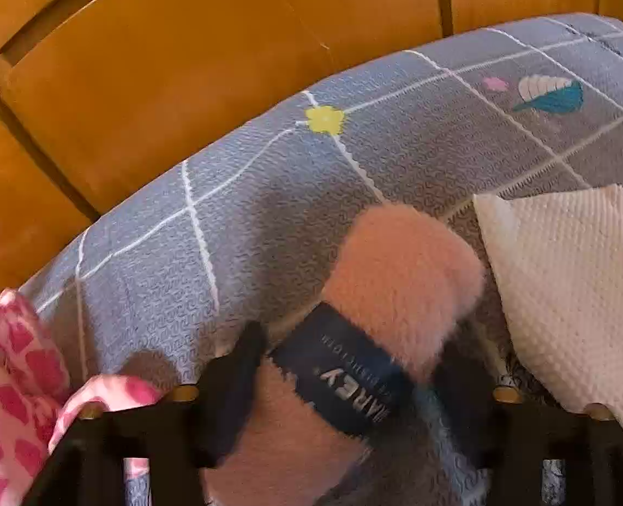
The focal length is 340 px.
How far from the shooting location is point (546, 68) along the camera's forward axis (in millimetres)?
193

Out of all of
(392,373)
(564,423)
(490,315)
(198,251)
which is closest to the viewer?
(564,423)

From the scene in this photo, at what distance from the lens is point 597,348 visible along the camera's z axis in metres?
0.091

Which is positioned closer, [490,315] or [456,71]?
[490,315]

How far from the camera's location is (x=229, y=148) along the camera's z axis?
226 mm

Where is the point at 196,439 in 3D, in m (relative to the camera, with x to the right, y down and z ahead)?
(-0.028, 0.043, 0.066)

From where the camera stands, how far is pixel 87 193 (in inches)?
9.55

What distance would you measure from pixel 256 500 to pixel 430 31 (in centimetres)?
36.6

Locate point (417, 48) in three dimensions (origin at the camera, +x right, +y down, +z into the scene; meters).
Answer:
(0.089, -0.180, 0.243)

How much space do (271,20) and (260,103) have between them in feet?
0.237

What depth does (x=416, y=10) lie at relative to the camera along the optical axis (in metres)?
0.239

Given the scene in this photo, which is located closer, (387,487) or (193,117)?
(387,487)

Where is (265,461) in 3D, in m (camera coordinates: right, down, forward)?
(-0.015, 0.060, 0.083)

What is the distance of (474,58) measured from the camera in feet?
0.710

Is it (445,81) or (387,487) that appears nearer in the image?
(387,487)

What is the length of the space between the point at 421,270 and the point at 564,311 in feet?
0.216

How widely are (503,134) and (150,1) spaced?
25.0 cm

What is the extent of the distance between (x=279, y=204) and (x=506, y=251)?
0.384 ft

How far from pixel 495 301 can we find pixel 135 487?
185 mm

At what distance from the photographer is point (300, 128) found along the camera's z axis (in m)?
0.208

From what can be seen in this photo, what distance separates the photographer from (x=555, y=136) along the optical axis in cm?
15.6

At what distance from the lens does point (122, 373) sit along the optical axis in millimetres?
152

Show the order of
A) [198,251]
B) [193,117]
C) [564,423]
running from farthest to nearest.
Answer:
1. [193,117]
2. [198,251]
3. [564,423]
